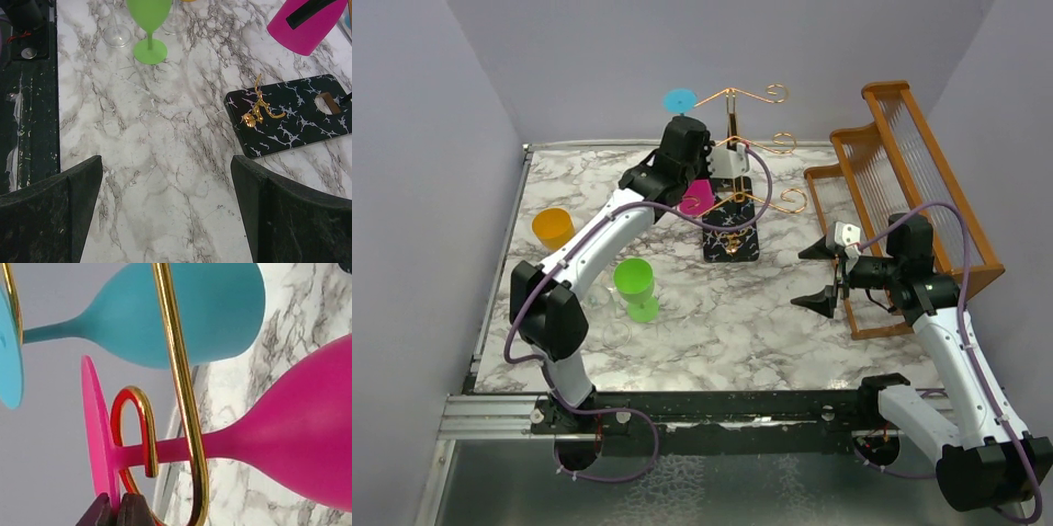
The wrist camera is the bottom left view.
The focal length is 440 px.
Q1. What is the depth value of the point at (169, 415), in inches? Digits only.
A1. 24.3

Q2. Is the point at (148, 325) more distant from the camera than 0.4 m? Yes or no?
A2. no

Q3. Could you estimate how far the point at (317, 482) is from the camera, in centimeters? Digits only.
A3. 15.3

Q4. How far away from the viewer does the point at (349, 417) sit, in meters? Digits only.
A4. 0.146

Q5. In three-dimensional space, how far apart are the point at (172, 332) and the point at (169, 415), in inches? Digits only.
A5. 19.9

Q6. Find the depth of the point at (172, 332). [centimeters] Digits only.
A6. 11.4

